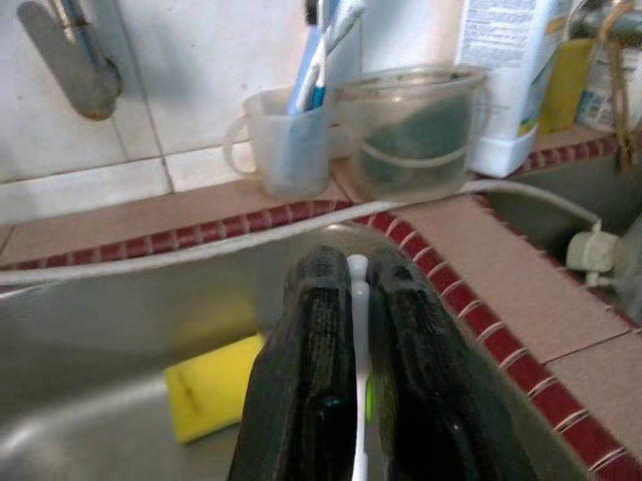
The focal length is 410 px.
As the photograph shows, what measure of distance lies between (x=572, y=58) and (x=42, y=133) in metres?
0.499

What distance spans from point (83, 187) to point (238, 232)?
146 mm

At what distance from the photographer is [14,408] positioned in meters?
0.331

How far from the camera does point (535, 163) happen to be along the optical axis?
1.336ft

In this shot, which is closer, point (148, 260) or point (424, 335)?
point (424, 335)

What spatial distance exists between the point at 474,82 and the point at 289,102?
148 millimetres

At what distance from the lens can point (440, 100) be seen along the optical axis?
0.996 ft

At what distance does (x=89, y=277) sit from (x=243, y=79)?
7.99 inches

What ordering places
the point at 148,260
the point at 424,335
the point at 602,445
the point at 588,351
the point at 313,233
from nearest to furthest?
1. the point at 424,335
2. the point at 602,445
3. the point at 588,351
4. the point at 148,260
5. the point at 313,233

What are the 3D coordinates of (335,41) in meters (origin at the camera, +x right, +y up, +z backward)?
(0.009, 0.136, -0.278)

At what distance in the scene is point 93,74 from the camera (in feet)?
0.815

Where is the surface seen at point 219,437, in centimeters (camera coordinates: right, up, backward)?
(-9.0, -17.4, -35.0)

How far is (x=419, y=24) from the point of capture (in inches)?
14.63

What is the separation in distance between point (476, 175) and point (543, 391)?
0.222 metres

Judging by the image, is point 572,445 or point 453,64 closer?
point 572,445

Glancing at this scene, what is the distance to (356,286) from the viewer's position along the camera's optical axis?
94 millimetres

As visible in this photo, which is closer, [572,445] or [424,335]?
[424,335]

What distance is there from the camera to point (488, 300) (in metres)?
0.255

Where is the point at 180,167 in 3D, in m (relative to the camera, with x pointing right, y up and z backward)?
(-0.132, 0.065, -0.372)

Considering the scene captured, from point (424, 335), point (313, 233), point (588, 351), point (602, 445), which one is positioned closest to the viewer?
point (424, 335)

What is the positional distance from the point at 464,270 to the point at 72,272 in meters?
0.284

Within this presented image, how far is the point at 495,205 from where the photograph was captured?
390mm

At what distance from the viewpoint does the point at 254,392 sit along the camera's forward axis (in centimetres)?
6.4
